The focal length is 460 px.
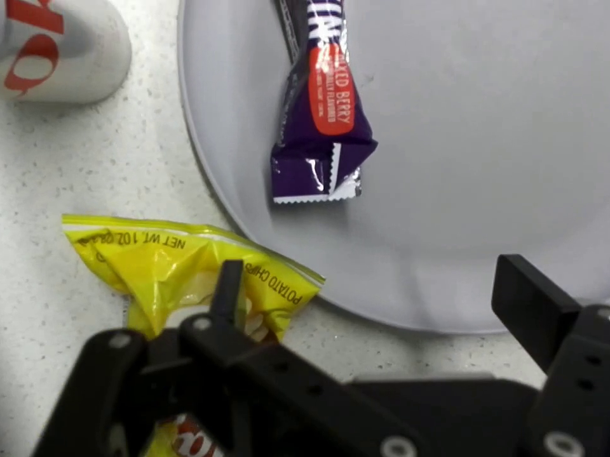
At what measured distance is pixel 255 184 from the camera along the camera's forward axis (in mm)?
235

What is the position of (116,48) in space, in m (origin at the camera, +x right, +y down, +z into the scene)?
(-0.089, -0.085, 0.215)

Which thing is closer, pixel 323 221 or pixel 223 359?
pixel 223 359

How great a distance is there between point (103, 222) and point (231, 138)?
74 millimetres

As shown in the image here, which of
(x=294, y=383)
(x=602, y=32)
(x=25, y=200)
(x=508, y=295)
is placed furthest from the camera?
(x=25, y=200)

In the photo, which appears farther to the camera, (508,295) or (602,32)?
(602,32)

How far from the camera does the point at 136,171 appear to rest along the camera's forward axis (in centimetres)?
24.8

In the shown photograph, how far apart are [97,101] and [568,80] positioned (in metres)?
0.23

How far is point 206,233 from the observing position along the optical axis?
0.712 feet

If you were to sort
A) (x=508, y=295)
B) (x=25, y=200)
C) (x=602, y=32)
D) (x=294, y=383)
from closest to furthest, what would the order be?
(x=294, y=383) < (x=508, y=295) < (x=602, y=32) < (x=25, y=200)

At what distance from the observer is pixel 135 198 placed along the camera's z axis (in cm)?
25.1

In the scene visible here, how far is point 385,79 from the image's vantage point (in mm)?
222

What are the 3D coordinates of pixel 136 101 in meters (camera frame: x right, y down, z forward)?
(-0.089, -0.067, 0.240)

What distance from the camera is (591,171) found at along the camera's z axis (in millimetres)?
222

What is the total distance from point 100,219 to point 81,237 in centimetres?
1.2

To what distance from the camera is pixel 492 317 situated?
0.23 meters

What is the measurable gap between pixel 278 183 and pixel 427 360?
128 millimetres

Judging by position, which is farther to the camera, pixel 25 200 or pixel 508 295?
pixel 25 200

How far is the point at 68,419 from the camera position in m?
0.08

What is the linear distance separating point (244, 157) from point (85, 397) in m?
0.16

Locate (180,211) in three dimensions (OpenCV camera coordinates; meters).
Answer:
(-0.068, -0.010, 0.250)

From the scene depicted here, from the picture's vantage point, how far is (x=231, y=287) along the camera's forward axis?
0.14 meters

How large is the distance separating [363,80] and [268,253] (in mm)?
95
